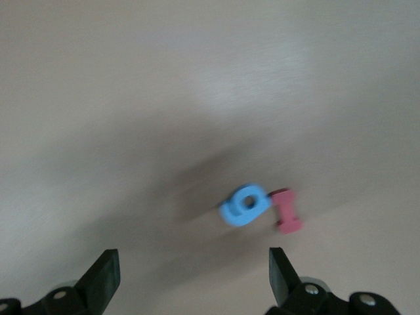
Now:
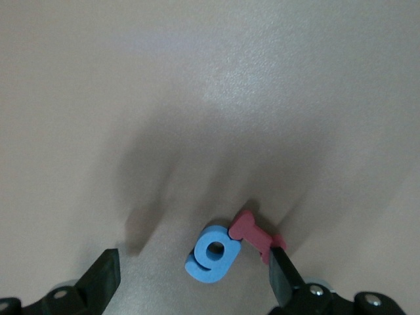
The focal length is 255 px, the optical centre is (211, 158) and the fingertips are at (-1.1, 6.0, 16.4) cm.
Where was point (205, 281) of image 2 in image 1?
[233, 224]
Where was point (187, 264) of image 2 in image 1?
[221, 207]
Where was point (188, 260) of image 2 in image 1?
[223, 204]
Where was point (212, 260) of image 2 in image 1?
[244, 209]
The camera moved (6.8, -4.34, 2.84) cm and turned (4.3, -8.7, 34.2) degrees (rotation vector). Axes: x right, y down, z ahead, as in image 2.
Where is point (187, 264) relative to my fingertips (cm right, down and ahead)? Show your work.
Same point in image 1: (221, 207)
Lens distortion: small
With the camera's turn undone = (221, 207) rotated by (-4.3, 8.7, -34.2) degrees = (291, 201)
Disparity in x = 291 − 187 = 104 px
Pixels from centre = 291 − 211 = 80 px
Depth = (focal length × move right − pixels from centre × move ahead) / disparity = (255 × 6.8 − 80 × 2.84) / 104 = (1734 − 227.2) / 104 = 1506.8 / 104 = 14.5 cm
Right of the camera = (x − centre x) × depth / focal length = (187 − 211) × 14.5 / 255 = -1.4 cm
Down from the camera = (y − centre y) × depth / focal length = (264 − 158) × 14.5 / 255 = 6.0 cm
From the fingertips = (right, down, depth) − fingertips = (-1.4, 6.0, 14.5) − (-1.1, 6.0, 16.4) = (-0.3, 0.0, -1.9) cm
Between the fingers? yes
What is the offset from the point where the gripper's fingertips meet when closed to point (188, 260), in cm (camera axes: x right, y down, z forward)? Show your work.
Same point in image 1: (223, 204)
Lens distortion: small
With the camera's turn undone = (223, 204) rotated by (-4.3, 8.7, -34.2) degrees = (291, 197)
Disparity in x = 291 − 188 = 103 px
Pixels from centre = 291 − 211 = 80 px
Depth = (focal length × move right − pixels from centre × move ahead) / disparity = (255 × 6.8 − 80 × 2.84) / 103 = (1734 − 227.2) / 103 = 1506.8 / 103 = 14.6 cm
Right of the camera = (x − centre x) × depth / focal length = (188 − 211) × 14.6 / 255 = -1.3 cm
Down from the camera = (y − centre y) × depth / focal length = (260 − 158) × 14.6 / 255 = 5.8 cm
From the fingertips = (right, down, depth) − fingertips = (-1.3, 5.8, 14.6) − (-1.1, 6.0, 16.4) = (-0.2, -0.2, -1.8) cm
Between the fingers? yes
